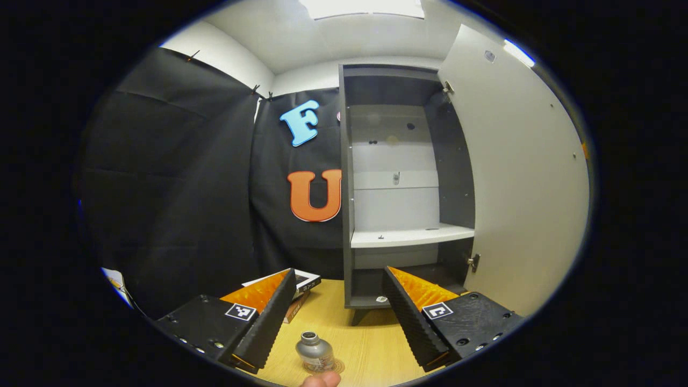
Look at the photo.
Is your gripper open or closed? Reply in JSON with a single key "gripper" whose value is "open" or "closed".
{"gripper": "open"}
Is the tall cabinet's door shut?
No, it's open.
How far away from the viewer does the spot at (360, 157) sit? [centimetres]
64.6
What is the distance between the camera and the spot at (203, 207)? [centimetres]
62.5
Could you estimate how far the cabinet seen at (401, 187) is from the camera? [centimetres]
61.0
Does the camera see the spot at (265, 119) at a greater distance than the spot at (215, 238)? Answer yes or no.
yes
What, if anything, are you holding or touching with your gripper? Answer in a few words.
Nothing.
